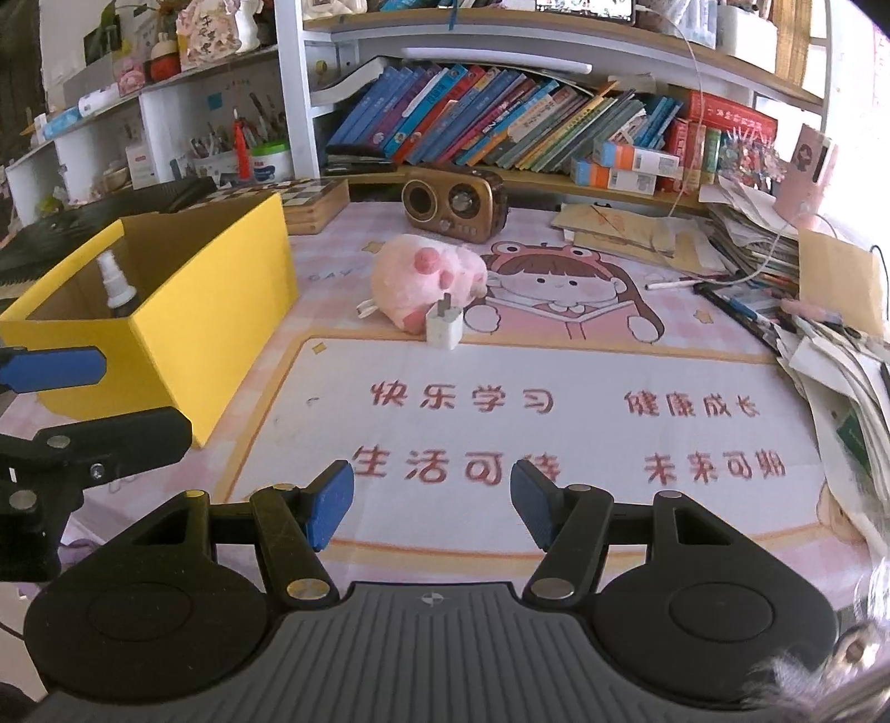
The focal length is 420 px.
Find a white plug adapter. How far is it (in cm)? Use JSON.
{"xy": [444, 326], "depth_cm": 33.9}
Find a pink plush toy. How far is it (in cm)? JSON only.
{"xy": [426, 281], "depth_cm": 34.0}
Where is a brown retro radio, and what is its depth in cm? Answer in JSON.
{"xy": [455, 202], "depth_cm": 48.5}
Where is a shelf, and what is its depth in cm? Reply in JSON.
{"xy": [547, 182], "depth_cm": 62.8}
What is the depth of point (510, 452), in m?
0.271
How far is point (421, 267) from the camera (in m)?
0.330
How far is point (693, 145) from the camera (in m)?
0.569
